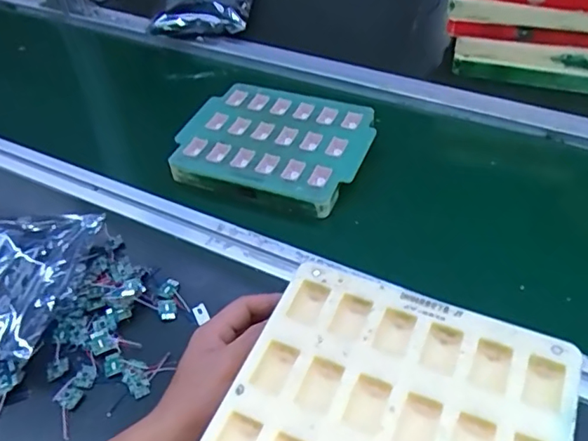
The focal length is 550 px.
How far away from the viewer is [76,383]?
0.464 meters

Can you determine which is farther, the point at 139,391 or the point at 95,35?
the point at 95,35

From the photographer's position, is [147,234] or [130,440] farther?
[147,234]

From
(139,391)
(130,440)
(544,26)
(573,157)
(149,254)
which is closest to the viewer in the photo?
(130,440)

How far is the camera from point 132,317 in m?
0.507

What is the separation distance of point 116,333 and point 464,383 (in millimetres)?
307

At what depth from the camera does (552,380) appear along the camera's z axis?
349mm

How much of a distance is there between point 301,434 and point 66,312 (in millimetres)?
283

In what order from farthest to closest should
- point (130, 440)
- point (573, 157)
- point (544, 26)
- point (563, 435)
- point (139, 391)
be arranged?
point (573, 157), point (544, 26), point (139, 391), point (130, 440), point (563, 435)

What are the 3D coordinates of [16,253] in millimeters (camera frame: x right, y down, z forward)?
(-264, 31, 523)

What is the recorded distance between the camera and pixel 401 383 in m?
0.346

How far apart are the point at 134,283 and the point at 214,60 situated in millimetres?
469

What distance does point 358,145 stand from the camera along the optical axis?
647 millimetres

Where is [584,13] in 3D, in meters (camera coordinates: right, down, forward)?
(0.358, -0.255, 0.679)

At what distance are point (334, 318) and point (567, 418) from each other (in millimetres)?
154

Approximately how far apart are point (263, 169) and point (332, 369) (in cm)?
31.9

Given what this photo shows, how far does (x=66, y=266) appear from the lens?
521mm

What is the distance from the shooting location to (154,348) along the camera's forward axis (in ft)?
1.596

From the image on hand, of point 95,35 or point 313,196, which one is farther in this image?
point 95,35

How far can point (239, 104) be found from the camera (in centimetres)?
74.0

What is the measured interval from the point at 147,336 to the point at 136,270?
77 mm

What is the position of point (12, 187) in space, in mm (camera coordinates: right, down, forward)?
(-359, -42, 702)

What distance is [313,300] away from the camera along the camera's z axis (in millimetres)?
400
